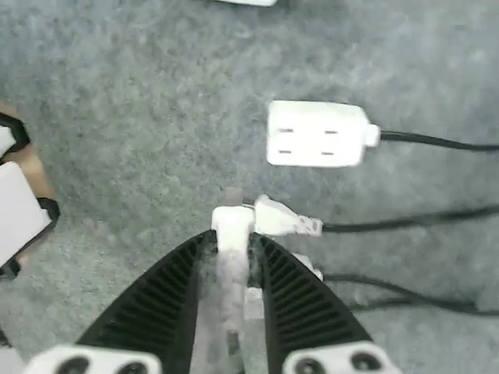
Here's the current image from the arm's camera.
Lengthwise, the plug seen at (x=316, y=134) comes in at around 6.2 cm.
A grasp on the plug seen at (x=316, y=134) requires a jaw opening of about 3.4 cm.
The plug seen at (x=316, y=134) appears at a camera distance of 18.1 cm.
